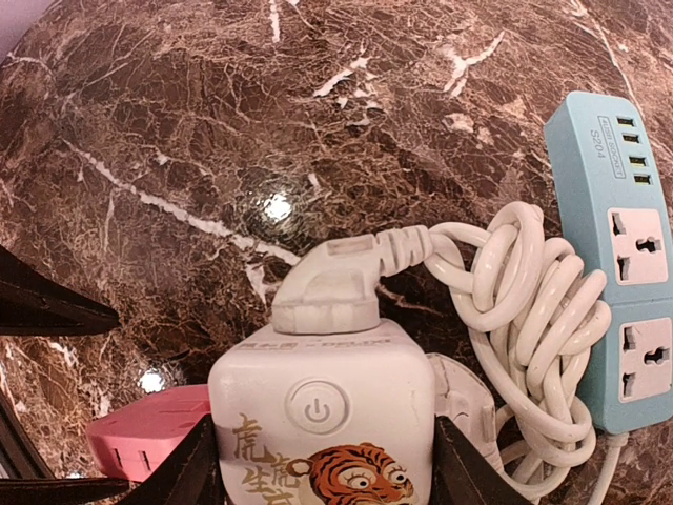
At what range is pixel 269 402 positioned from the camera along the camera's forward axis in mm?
80

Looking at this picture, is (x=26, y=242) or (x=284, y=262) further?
(x=26, y=242)

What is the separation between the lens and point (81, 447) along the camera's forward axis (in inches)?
6.47

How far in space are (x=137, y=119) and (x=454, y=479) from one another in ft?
0.815

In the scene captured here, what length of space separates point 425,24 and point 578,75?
102 millimetres

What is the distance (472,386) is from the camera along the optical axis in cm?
11.4

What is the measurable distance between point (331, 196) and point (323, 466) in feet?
0.407

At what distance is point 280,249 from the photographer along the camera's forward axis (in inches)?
6.73

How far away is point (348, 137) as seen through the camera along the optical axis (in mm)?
178

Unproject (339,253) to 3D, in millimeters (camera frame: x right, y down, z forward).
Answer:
(4, 0, 112)

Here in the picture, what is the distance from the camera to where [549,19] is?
17.7 centimetres

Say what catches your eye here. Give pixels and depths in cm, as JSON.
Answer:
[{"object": "white socket cube", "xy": [321, 421], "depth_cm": 7.8}, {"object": "blue power strip", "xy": [620, 263], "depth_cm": 11.9}]

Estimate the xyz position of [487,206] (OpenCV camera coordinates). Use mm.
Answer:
(77, -22, 160)

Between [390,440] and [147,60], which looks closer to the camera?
[390,440]

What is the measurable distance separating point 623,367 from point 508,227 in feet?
0.264

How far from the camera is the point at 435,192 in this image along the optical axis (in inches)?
6.52

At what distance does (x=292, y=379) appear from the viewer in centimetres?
8.0

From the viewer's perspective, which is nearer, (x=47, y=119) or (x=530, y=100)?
(x=530, y=100)
